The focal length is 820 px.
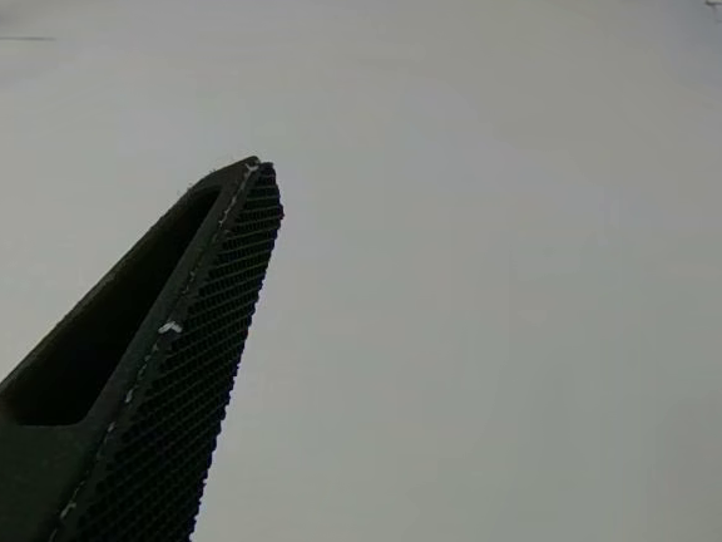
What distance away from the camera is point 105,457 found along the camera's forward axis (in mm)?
82

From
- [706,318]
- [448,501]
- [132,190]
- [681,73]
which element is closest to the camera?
[448,501]

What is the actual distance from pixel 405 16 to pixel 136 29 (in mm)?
151

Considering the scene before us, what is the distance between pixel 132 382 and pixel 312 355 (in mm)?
199

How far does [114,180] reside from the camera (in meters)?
0.376

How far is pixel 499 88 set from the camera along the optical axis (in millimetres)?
405

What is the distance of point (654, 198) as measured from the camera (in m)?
0.329

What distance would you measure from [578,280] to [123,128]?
230 millimetres

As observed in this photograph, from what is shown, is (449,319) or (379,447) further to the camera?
(449,319)

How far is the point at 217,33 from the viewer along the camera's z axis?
475 millimetres

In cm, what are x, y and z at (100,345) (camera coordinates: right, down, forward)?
(-2.8, 0.8, 9.9)

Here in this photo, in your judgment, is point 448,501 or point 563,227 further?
point 563,227

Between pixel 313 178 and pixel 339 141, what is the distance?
30 millimetres

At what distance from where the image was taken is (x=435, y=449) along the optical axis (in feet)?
0.829

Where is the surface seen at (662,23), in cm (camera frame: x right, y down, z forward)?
(17.5, -14.5, 44.6)

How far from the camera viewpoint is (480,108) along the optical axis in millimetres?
392

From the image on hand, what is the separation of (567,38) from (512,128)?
0.099 metres

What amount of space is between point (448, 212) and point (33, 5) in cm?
31.8

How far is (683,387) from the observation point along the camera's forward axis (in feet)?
0.844

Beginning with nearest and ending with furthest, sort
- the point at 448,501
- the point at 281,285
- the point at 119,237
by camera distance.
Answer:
the point at 448,501
the point at 281,285
the point at 119,237

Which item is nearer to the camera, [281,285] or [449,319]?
[449,319]

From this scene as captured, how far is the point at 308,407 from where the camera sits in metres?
0.272

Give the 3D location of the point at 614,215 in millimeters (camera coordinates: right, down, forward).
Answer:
(104, -23, 325)
